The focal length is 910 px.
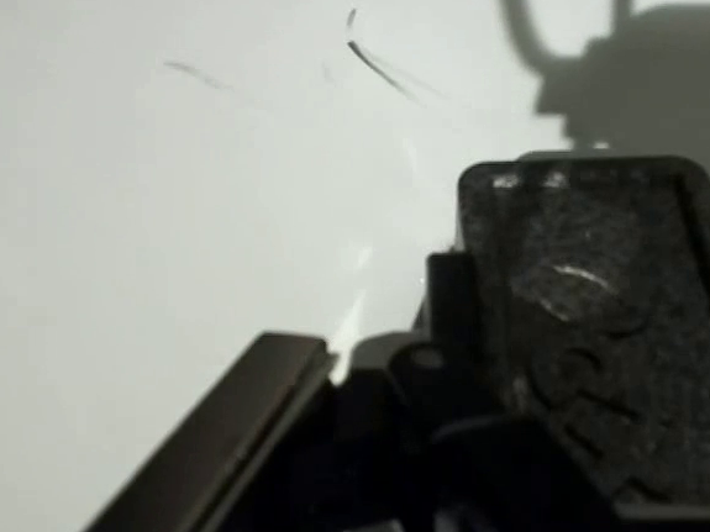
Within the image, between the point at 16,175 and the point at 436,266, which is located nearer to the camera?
the point at 436,266

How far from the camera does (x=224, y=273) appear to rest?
35.5 cm

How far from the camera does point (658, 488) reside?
133mm

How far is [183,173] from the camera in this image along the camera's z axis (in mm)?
369

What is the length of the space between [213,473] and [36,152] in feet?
1.041

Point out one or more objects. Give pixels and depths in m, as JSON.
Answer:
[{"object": "dark grey block", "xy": [610, 352], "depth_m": 0.143}, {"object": "short thin dark stroke", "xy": [379, 69], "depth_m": 0.362}]

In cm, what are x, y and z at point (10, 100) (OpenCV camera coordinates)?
(-14.5, -7.1, 39.8)

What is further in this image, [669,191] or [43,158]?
[43,158]

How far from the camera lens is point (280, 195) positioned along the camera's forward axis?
357 mm

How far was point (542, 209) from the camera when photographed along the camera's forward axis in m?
0.159

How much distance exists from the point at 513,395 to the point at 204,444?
0.056 m

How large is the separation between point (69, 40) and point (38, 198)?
72 millimetres

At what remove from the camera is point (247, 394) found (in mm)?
115

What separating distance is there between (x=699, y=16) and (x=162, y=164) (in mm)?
221

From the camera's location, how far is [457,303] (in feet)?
0.467

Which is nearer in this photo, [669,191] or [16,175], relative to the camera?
[669,191]

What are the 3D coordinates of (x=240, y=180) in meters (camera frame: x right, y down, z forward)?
(-0.045, -0.034, 0.363)

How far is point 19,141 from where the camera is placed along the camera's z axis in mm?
392
